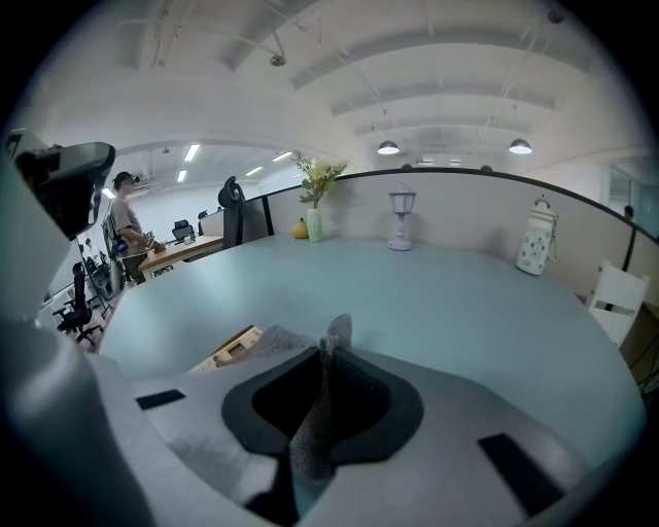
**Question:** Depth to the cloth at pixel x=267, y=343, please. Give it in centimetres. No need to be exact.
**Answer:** The depth is 14 cm.

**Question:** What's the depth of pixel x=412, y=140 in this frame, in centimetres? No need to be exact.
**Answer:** 402 cm, roughly.

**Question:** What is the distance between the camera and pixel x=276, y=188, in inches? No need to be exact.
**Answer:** The camera is 222 in from pixel x=276, y=188.

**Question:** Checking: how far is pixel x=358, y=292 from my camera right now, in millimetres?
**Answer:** 250 mm.

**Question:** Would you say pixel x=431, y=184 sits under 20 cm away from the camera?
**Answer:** no

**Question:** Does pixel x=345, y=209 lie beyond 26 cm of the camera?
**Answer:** yes

